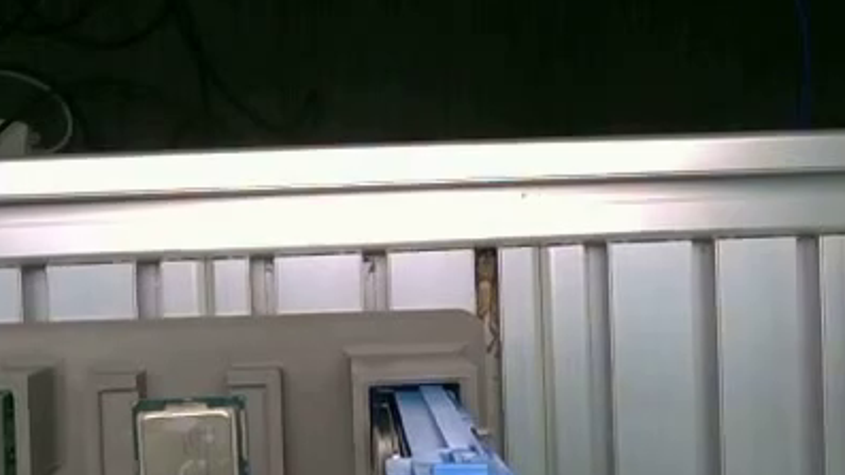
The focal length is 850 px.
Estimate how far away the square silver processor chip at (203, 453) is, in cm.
28.3
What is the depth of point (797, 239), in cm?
30.6
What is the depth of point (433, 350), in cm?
28.7
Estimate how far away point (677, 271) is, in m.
0.303
